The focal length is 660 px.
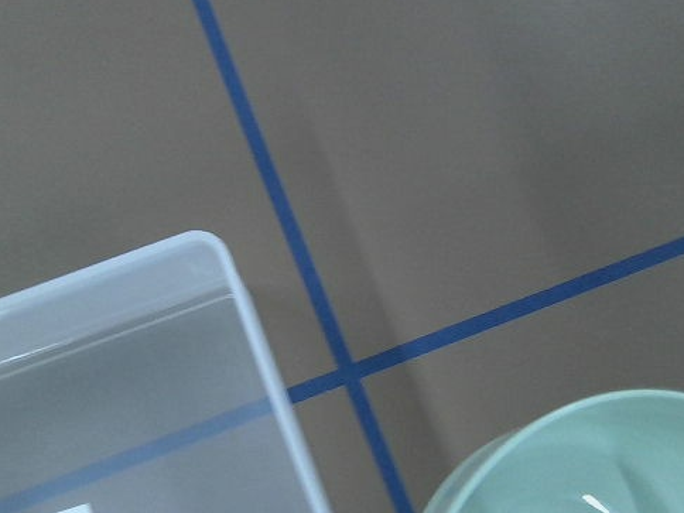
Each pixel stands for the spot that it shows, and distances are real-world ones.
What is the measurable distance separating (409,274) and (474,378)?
0.237 ft

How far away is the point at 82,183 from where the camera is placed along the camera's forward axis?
40.9cm

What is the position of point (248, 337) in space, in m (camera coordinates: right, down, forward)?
(-0.056, 0.048, 0.390)

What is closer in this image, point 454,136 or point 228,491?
point 228,491

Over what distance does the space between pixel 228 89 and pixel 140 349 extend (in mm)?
168

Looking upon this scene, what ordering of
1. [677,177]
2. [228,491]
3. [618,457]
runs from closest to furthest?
[618,457] < [228,491] < [677,177]

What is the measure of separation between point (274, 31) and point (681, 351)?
316 mm

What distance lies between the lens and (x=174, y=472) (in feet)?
1.242

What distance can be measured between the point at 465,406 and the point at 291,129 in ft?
0.651

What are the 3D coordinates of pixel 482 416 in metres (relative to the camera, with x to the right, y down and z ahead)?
(0.083, 0.094, 0.380)

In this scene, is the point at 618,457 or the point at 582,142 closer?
the point at 618,457

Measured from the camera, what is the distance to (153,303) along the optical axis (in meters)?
0.389

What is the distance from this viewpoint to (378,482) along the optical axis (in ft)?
1.230

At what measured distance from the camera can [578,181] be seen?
40.1 cm

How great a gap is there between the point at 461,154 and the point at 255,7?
160mm

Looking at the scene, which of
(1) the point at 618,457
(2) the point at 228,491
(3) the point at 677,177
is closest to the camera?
(1) the point at 618,457

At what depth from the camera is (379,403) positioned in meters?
0.382

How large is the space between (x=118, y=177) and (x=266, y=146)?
9.3cm

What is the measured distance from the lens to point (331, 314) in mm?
391

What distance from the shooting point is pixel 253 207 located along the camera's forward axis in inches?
15.90

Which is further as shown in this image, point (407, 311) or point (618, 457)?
point (407, 311)

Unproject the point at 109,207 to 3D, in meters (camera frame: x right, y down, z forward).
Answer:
(-0.141, -0.030, 0.407)

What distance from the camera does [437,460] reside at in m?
0.376
